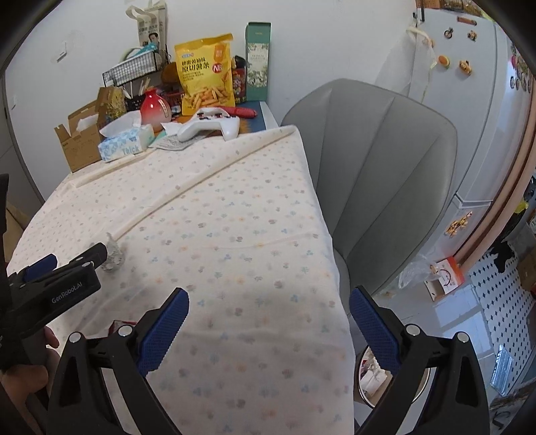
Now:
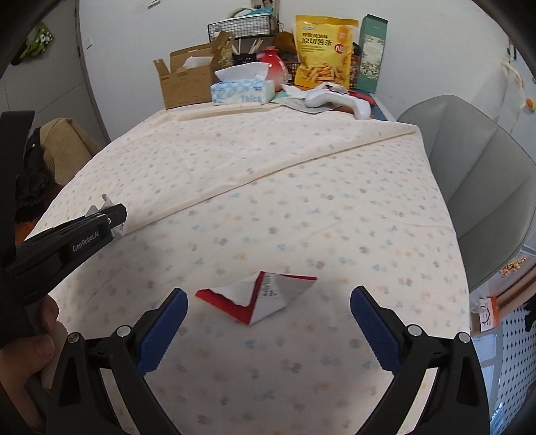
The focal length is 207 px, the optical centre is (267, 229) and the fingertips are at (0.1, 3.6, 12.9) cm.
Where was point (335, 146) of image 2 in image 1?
[182, 185]
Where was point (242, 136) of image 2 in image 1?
[113, 197]
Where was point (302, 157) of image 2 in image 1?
[149, 209]
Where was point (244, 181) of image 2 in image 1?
[108, 244]
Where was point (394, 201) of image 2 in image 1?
[235, 226]
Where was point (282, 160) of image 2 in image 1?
[133, 217]
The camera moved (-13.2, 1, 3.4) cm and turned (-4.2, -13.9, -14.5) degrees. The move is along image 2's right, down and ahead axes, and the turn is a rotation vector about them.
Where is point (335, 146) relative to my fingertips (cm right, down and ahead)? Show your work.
Match in image 1: (182, 185)
Lens distortion: too large to triangulate
Estimated depth ≈ 27.1 cm
Right of the camera ≈ 9.9 cm
Down from the camera ≈ -12.2 cm
Offset = (right, down, depth) - fingertips = (9.9, -12.2, 27.1) - (0.1, 3.6, 12.9) = (9.8, -15.8, 14.2) cm
Would closing now pinch that exact spot? no
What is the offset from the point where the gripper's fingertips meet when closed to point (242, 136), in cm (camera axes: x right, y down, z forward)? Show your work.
Match in image 1: (113, 197)
Lens distortion: too large to triangulate
Estimated depth ≈ 30.1 cm
Right of the camera ≈ -4.1 cm
Down from the camera ≈ -14.8 cm
Offset = (right, down, depth) - fingertips = (-4.1, -14.8, 30.1) - (0.1, 3.6, 12.9) = (-4.2, -18.4, 17.2) cm
Would closing now pinch that exact spot? no
